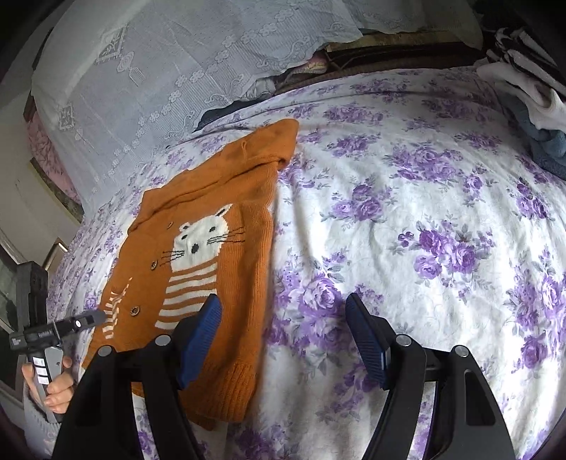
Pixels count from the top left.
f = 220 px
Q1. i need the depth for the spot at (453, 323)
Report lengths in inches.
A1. 3.2 inches.

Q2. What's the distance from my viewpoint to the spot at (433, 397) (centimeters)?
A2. 6.5 centimeters.

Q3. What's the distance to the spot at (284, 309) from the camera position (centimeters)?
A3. 12.8 centimeters.

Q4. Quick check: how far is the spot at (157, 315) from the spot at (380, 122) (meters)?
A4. 0.329 meters.

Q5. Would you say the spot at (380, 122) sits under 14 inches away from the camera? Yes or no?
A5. Yes.

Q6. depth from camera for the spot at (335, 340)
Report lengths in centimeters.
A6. 10.5 centimeters.

